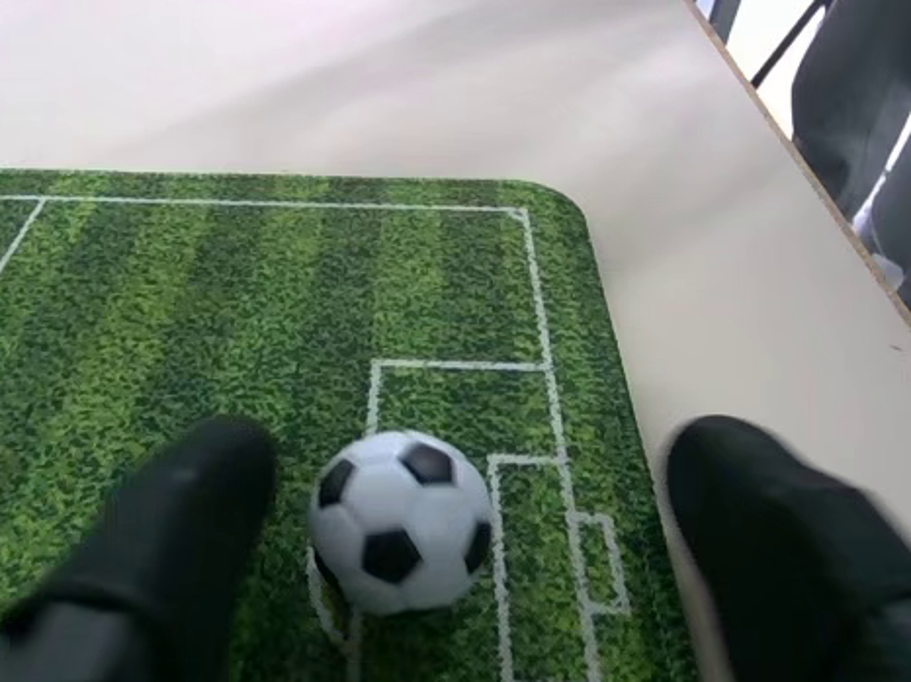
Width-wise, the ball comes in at 22 mm.
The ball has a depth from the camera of 89 mm.
